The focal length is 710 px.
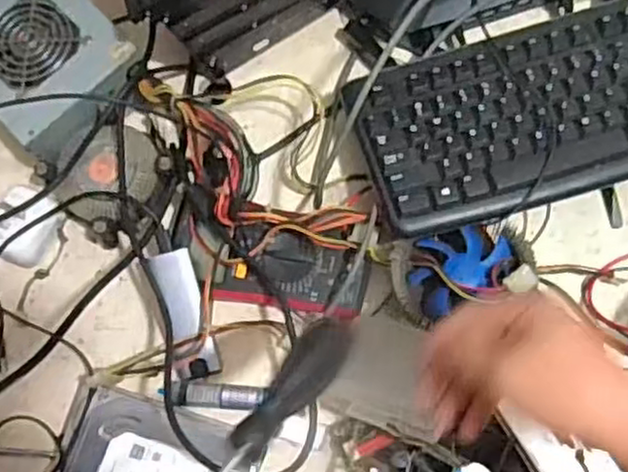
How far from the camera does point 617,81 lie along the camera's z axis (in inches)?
23.05

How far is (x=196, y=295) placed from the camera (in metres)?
0.582

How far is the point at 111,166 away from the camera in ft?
1.999

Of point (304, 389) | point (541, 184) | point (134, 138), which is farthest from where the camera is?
point (134, 138)

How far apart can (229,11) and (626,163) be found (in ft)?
1.093

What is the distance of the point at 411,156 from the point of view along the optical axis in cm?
57.4

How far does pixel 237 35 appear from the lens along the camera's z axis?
62.0 cm

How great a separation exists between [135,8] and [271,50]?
0.144 m

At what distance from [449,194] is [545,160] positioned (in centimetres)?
7.9

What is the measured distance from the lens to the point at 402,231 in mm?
559

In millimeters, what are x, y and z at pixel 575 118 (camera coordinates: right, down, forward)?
(205, -90, 577)

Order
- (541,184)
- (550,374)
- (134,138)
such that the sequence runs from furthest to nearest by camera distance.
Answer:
(134,138), (541,184), (550,374)

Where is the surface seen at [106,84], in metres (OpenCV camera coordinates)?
(-0.171, -0.121, 0.605)

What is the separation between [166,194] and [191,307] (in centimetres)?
9.9

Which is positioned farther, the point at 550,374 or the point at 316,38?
the point at 316,38

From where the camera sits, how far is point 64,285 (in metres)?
0.631

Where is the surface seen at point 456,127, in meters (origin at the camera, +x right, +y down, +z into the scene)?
(0.113, -0.083, 0.582)

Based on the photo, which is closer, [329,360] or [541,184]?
[329,360]

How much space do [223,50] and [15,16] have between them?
0.174 meters

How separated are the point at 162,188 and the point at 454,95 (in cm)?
25.1

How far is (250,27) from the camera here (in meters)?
0.619

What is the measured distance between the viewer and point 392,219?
561 millimetres
